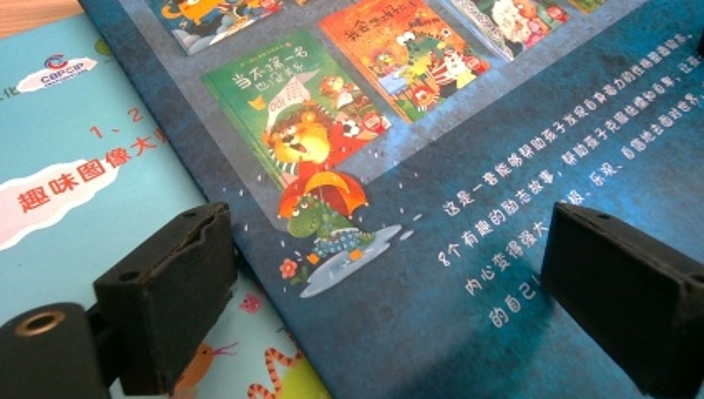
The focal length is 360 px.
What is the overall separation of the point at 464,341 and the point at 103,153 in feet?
0.38

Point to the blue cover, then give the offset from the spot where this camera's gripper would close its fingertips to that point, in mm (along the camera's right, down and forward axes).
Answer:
(465, 275), offset (18, 12, -23)

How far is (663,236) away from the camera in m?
0.10

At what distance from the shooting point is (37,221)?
9.7 cm

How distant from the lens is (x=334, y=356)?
81mm

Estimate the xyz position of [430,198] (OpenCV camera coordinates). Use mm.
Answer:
(21, 0, 97)

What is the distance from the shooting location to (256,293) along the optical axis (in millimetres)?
89

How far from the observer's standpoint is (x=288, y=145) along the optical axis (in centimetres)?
10.0

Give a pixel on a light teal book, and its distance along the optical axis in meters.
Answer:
(90, 167), 0.106 meters

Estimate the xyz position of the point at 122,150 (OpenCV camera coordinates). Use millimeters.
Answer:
(-71, -15, 110)

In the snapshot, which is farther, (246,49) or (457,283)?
(246,49)

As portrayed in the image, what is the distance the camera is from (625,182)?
102mm

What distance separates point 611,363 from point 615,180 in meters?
0.05

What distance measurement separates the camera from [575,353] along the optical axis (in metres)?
0.08

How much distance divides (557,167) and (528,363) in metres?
0.06

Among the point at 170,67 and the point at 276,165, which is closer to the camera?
the point at 276,165

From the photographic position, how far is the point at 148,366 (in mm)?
57

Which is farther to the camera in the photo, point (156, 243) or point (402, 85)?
point (402, 85)
